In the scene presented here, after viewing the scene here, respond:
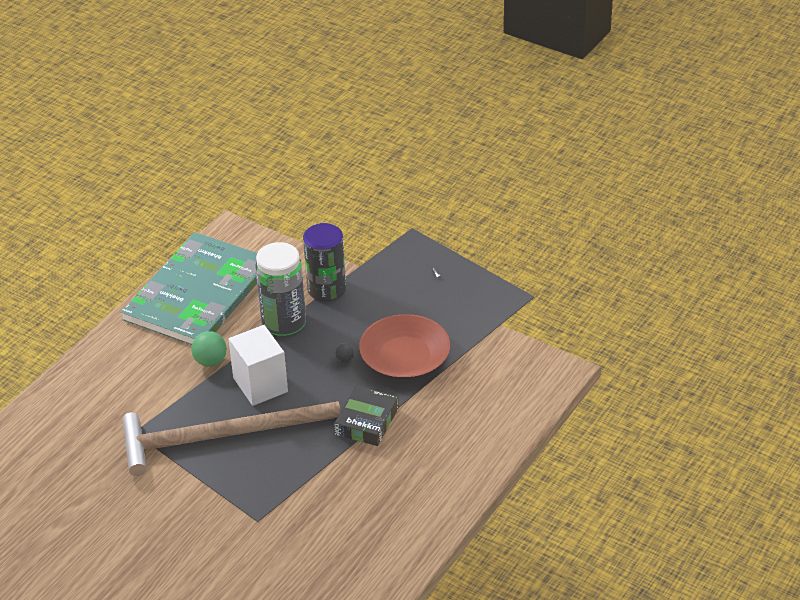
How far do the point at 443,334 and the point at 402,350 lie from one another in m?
0.071

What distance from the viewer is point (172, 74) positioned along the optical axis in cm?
451.6

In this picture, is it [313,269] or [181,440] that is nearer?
[181,440]

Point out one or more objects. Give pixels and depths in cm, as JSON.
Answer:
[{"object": "box", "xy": [366, 415], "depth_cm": 267.7}]

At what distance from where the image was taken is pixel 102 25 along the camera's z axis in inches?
184.77

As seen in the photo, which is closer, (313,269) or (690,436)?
(313,269)

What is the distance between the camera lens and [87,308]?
3.857 m

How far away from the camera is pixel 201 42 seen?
15.163 feet

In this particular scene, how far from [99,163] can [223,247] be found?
4.401 feet

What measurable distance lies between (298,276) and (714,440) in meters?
1.134

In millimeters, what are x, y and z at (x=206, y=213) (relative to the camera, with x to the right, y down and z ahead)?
(-456, -204, 4092)

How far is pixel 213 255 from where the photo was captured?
2.982 meters

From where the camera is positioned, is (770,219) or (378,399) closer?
(378,399)

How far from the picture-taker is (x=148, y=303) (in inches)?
113.99

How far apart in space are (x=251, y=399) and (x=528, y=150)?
1692 millimetres

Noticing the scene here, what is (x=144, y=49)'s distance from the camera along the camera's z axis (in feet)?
15.104

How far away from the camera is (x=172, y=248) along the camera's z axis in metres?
4.002

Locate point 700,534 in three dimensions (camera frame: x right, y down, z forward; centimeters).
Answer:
(57.8, 45.1, 334.0)
